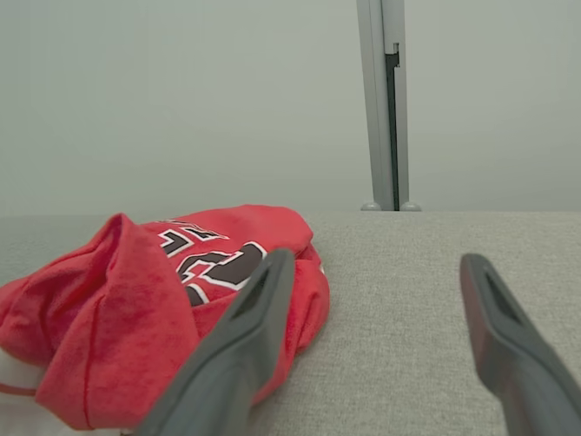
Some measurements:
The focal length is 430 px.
[INFO] the point at (214, 353) depth (from camera): 0.078 m
[INFO] the point at (365, 105) depth (from camera): 0.678 m
[INFO] the point at (113, 122) depth (from camera): 0.854 m
[INFO] the point at (327, 270) depth (from camera): 0.338 m
[INFO] the point at (549, 425) depth (from camera): 0.057 m
[INFO] the point at (485, 351) depth (from camera): 0.077 m
